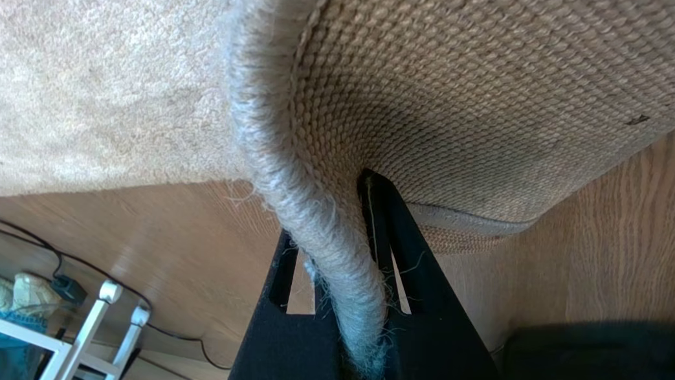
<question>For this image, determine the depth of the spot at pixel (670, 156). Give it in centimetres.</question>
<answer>Approx. 30 centimetres.</answer>
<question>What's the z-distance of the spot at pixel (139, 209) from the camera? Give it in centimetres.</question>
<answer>Approx. 57 centimetres.</answer>
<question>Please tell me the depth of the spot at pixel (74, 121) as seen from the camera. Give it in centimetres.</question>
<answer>Approx. 41 centimetres.</answer>
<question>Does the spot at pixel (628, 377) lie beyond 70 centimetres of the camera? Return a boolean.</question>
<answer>False</answer>
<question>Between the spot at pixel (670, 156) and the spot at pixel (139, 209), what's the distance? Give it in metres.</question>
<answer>Approx. 0.57 metres.</answer>
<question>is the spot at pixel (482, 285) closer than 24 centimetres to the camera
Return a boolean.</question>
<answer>False</answer>
